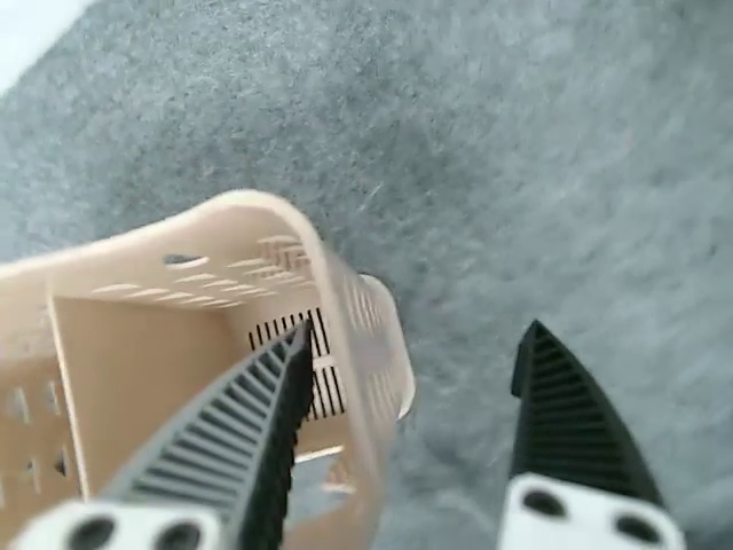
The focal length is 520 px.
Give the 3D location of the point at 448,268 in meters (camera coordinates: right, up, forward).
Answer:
(0.044, 0.005, 0.271)

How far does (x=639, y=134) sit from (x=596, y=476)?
0.717 ft

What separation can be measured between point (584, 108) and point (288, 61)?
16.5 centimetres

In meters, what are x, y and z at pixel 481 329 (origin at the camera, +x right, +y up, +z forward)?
(0.060, -0.026, 0.264)

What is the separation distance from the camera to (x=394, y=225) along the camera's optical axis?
282 mm

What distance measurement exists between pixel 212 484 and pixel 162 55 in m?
0.310

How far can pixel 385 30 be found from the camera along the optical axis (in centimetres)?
28.6

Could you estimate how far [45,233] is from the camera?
339 millimetres

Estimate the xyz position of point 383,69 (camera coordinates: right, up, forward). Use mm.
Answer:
(10, 115, 284)

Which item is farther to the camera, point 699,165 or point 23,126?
point 23,126

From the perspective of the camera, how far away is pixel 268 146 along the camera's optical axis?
30.3cm

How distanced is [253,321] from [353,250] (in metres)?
0.068

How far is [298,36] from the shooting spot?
0.991 feet

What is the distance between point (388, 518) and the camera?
10.72 inches

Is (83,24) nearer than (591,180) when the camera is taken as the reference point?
No

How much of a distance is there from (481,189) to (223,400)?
0.666ft

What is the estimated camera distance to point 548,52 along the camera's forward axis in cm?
26.1

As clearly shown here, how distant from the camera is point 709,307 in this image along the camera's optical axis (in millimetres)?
243

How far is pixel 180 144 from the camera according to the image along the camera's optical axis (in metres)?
0.314

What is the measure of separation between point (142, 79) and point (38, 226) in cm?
11.9

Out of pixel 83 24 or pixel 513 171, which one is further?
pixel 83 24
